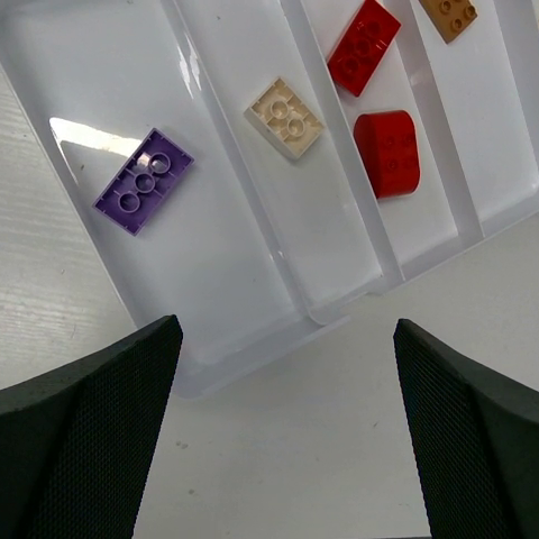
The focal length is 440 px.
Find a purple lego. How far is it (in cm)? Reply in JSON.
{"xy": [155, 167], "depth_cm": 28.4}
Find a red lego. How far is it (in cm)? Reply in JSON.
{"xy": [361, 49], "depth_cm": 31.5}
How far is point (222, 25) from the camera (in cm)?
29.9
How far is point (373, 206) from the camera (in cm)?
32.9
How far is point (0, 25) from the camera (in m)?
0.26
